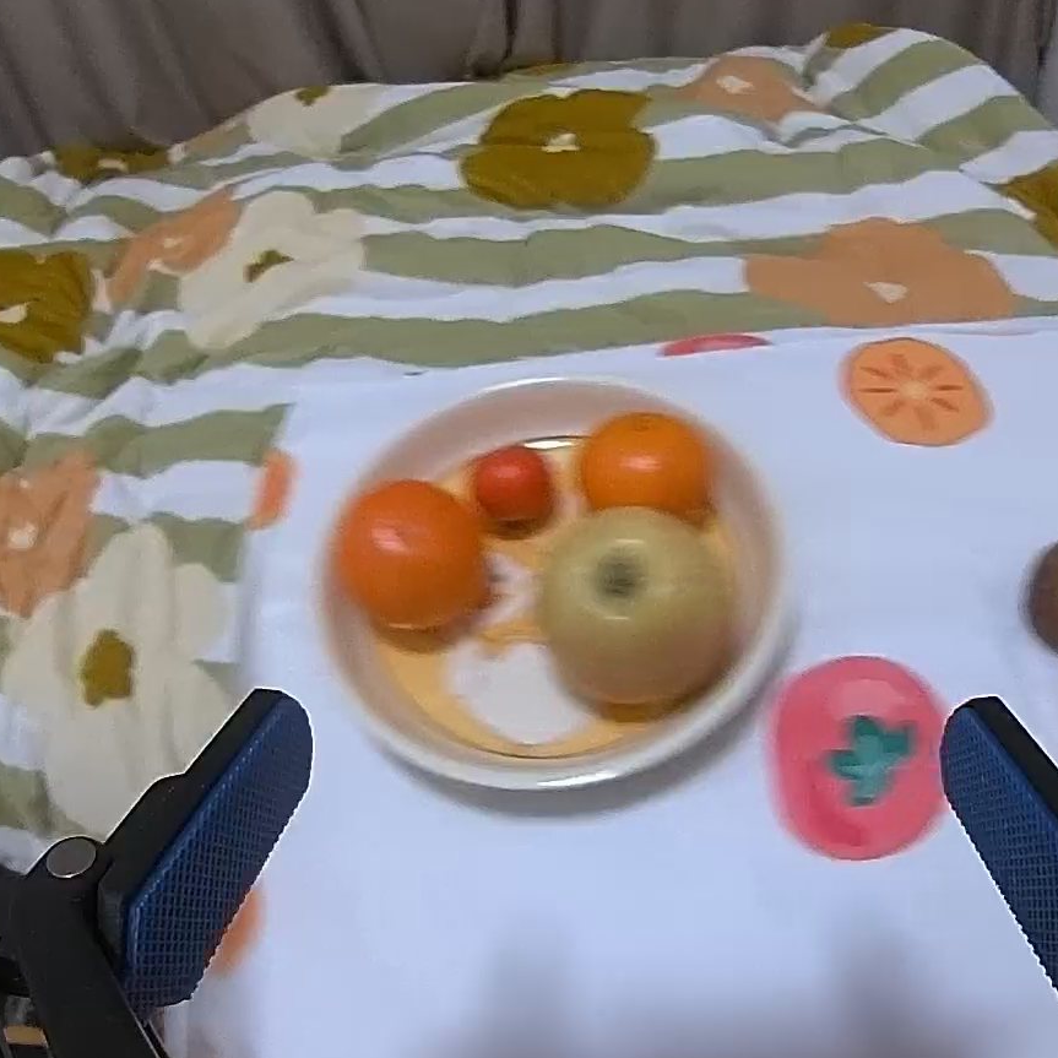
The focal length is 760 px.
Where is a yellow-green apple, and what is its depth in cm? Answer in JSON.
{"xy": [635, 607], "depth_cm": 24.5}
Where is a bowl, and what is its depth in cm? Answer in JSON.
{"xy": [764, 580], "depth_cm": 29.1}
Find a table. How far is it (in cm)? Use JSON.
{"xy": [635, 1021], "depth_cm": 20.8}
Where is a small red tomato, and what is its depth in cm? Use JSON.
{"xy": [509, 484], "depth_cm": 31.7}
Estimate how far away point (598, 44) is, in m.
1.17
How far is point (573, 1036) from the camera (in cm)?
20.5
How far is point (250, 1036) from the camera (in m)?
0.20
